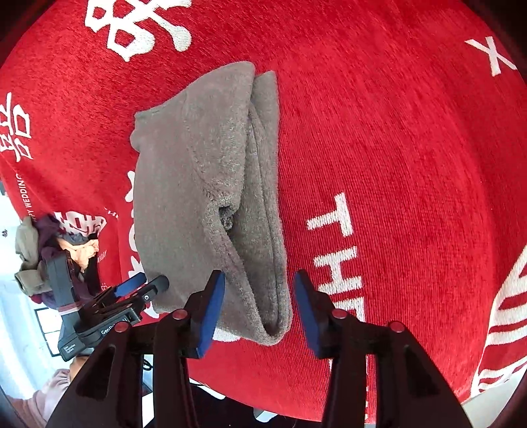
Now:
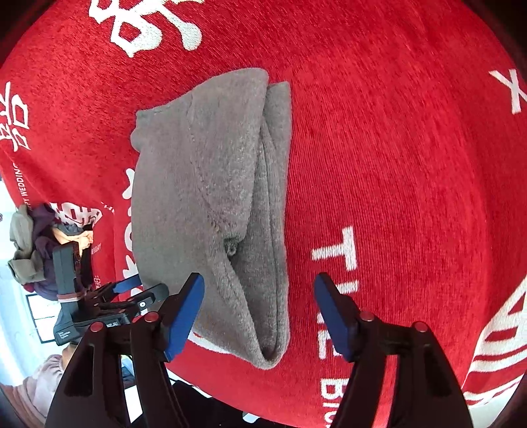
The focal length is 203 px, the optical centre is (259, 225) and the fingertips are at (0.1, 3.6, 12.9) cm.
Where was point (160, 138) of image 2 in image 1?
[158, 135]
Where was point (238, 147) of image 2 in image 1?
[228, 128]
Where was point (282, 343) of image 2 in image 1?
[284, 317]
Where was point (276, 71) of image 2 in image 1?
[262, 64]
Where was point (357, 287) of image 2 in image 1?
[356, 253]
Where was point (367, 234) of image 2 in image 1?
[359, 199]
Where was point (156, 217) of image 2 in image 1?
[157, 212]
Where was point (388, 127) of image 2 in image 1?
[370, 100]
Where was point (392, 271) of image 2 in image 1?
[389, 233]
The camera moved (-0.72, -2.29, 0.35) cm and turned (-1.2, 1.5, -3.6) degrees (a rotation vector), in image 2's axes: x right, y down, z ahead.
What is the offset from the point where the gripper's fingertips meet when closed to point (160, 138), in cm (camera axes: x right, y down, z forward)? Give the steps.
Match in image 1: (158, 135)
Lens distortion: too large to triangulate
Estimated depth ≈ 20.4 cm
Right of the camera ≈ -11.7 cm
Down from the camera ≈ -10.3 cm
From the fingertips = (right, down, depth) - fingertips = (-11.7, -10.3, 20.4) - (0.1, 3.6, 12.9) = (-11.8, -13.9, 7.5) cm
Between the fingers? no
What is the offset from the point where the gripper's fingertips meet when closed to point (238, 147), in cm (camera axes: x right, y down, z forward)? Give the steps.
Match in image 1: (228, 128)
Lens distortion: too large to triangulate
Estimated depth ≈ 14.0 cm
Right of the camera ≈ -1.5 cm
Down from the camera ≈ -5.6 cm
From the fingertips = (right, down, depth) - fingertips = (-1.5, -5.6, 14.0) - (0.1, 3.6, 12.9) = (-1.6, -9.2, 1.1) cm
Between the fingers? no
